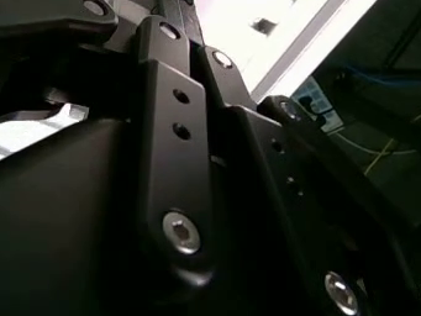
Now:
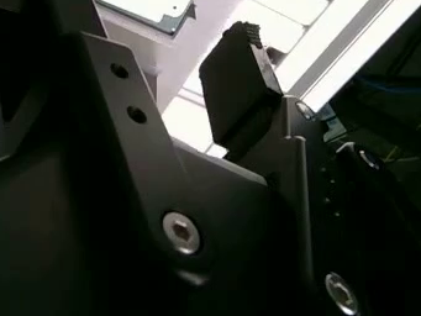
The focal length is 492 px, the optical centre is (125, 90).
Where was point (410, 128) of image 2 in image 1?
[406, 121]
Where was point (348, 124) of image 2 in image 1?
[345, 117]
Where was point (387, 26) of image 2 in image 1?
out of view
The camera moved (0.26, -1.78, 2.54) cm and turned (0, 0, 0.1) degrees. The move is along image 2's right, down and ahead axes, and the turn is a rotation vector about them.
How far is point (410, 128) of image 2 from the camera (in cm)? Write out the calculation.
In image 1: (406, 121)
Lens distortion: small
With the camera's turn undone = (406, 121) rotated by (0, 0, -0.1) degrees = (406, 121)
Parallax in y = 121 − 128 = -7 px, too small to triangulate
Estimated depth ≈ 129.6 cm
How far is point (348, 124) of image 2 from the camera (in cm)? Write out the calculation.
In image 1: (345, 117)
Lens distortion: small
With the camera's turn undone = (345, 117) rotated by (0, 0, -0.1) degrees = (345, 117)
Parallax in y = 117 − 124 = -7 px, too small to triangulate
Estimated depth ≈ 132.0 cm
